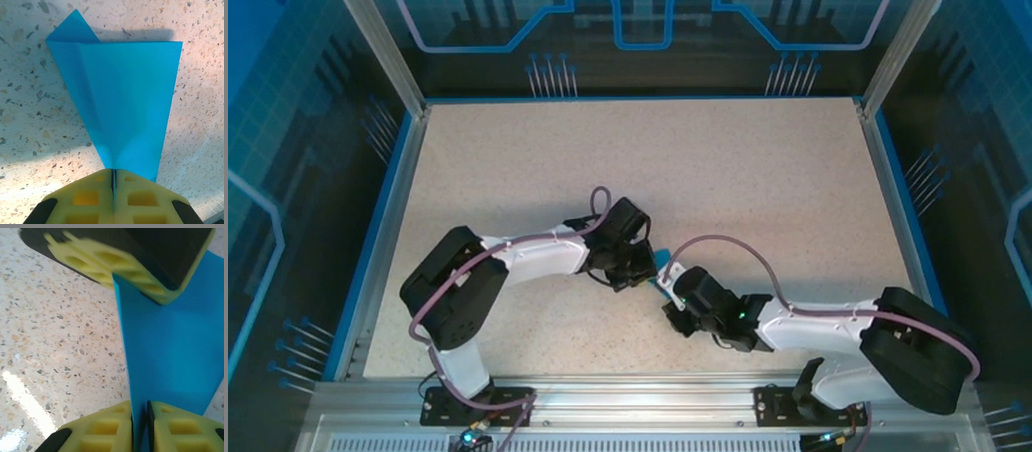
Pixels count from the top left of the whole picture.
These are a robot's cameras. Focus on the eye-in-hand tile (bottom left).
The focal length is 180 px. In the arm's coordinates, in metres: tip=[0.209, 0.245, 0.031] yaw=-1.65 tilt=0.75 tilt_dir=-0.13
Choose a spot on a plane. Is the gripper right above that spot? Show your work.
Plane: pixel (186, 345)
Spot straight below the gripper: (142, 409)
Offset right in the picture ≈ 0.031 m
Offset up in the picture ≈ 0.039 m
Picture right, in the arm's axes = (cos(yaw), sin(yaw)) = (cos(-1.65), sin(-1.65)) = (-0.079, -0.997)
Picture up, in the arm's axes = (-sin(yaw), cos(yaw)) = (0.997, -0.079)
Move = offset right × picture right + offset up × picture up = 0.031 × (-0.079, -0.997) + 0.039 × (0.997, -0.079) = (0.036, -0.034) m
Target = tip + move = (0.209, 0.245) + (0.036, -0.034) = (0.245, 0.211) m
Length of the move = √(0.036² + (-0.034)²) = 0.050 m
Lined up (within 0.02 m)? 0.050 ≥ 0.02, so no
